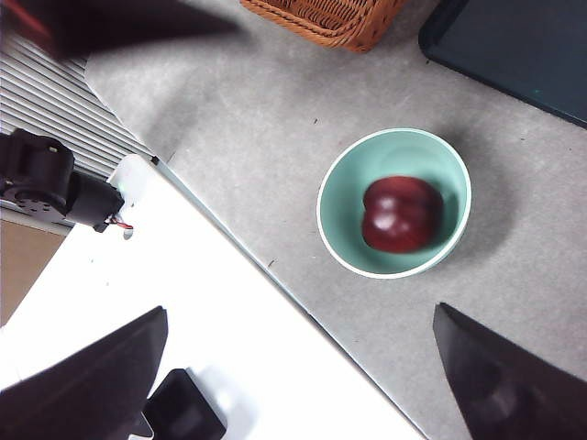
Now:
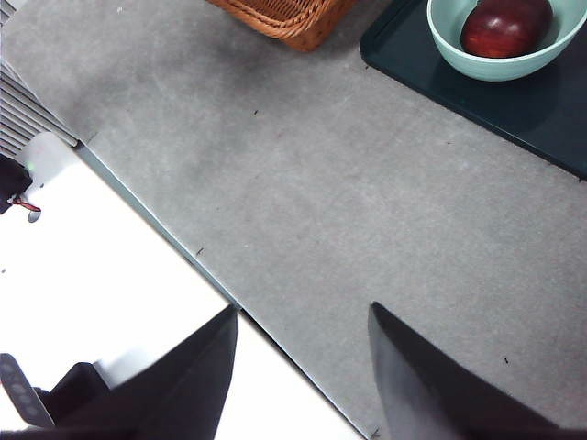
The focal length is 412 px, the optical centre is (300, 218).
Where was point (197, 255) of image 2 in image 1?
[269, 267]
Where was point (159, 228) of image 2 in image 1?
[233, 241]
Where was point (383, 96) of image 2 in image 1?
[447, 92]
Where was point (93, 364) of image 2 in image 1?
[186, 370]
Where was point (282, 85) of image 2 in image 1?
[340, 91]
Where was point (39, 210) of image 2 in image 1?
[132, 227]
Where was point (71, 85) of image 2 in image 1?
[148, 109]
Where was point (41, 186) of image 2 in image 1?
[132, 206]
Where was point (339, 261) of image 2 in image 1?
hidden
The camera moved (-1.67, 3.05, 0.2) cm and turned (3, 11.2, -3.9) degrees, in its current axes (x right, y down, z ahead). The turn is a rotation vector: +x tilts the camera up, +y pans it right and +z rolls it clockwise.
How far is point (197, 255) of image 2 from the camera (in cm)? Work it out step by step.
Match in image 1: (269, 267)
Lens distortion: small
With the camera's turn undone = (269, 267) rotated by (-3, -11.2, 3.9) degrees = (181, 286)
Parallax in y = 286 - 255 = 31 px
Pixels from centre = 286 - 218 = 68 px
Depth = (focal length * move down - pixels from centre * move ahead) / parallax = (412 * 3.05 - 68 * 0.2) / 31 = (1256.6 - 13.6) / 31 = 1243 / 31 = 40.1 cm
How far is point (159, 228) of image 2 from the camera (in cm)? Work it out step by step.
Match in image 1: (233, 241)
Lens distortion: small
With the camera's turn undone = (233, 241) rotated by (-3, -11.2, 3.9) degrees = (144, 257)
Parallax in y = 257 - 228 = 29 px
Pixels from centre = 257 - 218 = 39 px
Depth = (focal length * move down - pixels from centre * move ahead) / parallax = (412 * 3.05 - 39 * 0.2) / 29 = (1256.6 - 7.8) / 29 = 1248.8 / 29 = 43.1 cm
